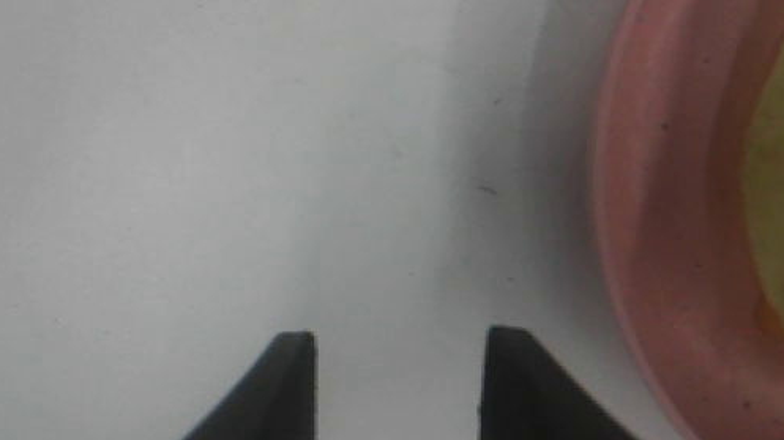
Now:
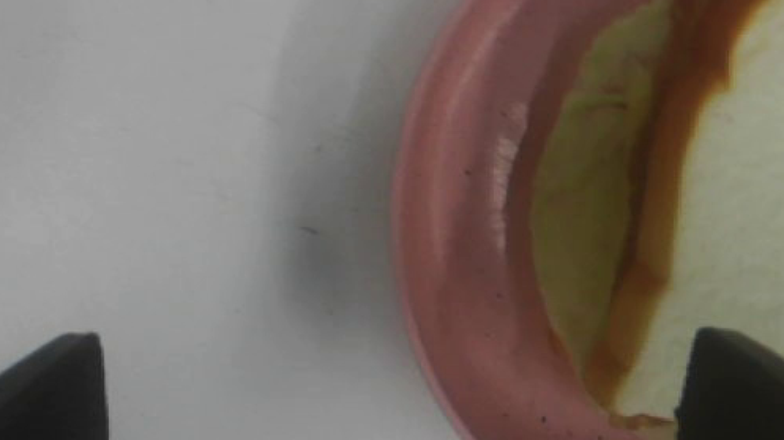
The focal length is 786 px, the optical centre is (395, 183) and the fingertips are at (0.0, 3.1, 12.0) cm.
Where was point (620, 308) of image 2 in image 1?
out of view
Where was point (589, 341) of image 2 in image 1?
out of view
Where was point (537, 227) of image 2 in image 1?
[750, 187]
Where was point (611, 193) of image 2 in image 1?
out of view
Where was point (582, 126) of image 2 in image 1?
out of view
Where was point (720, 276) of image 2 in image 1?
out of view
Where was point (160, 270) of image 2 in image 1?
[337, 233]
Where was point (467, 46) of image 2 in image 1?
out of view
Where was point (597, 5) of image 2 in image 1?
out of view
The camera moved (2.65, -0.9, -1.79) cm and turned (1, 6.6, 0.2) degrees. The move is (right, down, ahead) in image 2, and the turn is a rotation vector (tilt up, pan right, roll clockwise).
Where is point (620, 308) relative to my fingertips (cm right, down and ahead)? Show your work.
Same point in image 1: out of view, so can't triangulate
Estimated depth ≈ 21.6 cm
Right of the camera = (x - centre x) × depth / focal length = (620 - 395) × 21.6 / 786 = 6.2 cm
Down from the camera = (y - centre y) × depth / focal length = (308 - 183) × 21.6 / 786 = 3.4 cm
From the fingertips = (right, down, depth) - fingertips = (6.2, 3.4, 21.6) - (0.0, 3.1, 12.0) = (6.2, 0.3, 9.6) cm
If I closed now, would that point be between the fingertips? no
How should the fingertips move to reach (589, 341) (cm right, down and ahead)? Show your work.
Same point in image 1: out of view, so can't triangulate
Estimated depth ≈ 22.3 cm
Right of the camera = (x - centre x) × depth / focal length = (589 - 395) × 22.3 / 786 = 5.5 cm
Down from the camera = (y - centre y) × depth / focal length = (341 - 183) × 22.3 / 786 = 4.5 cm
From the fingertips = (right, down, depth) - fingertips = (5.5, 4.5, 22.3) - (0.0, 3.1, 12.0) = (5.5, 1.4, 10.3) cm
If I closed now, would that point be between the fingertips? no
